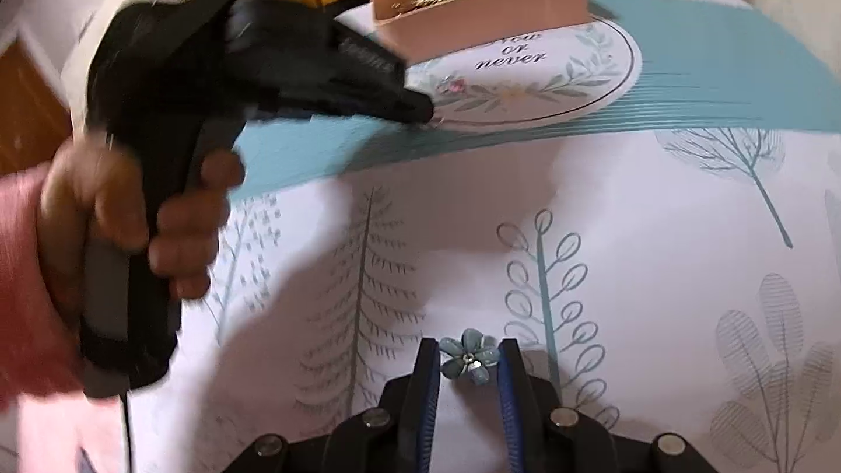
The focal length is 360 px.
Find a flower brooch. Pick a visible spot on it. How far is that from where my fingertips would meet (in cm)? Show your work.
Where the fingertips would meet: pixel (471, 354), depth ~ 12.9 cm
Flower brooch: pixel (471, 355), depth ~ 12.8 cm
Forward = object depth - fingertip depth = 12.8 - 12.9 = -0.1 cm
Right of the fingertips ~ 0.0 cm
Down from the fingertips ~ 0.0 cm
Total distance = sqrt(forward**2 + right**2 + down**2) = sqrt((-0.1)**2 + 0.0**2 + 0.0**2) = 0.1 cm
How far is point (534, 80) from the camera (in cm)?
21.5
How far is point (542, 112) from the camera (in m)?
0.197
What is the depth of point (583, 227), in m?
0.153
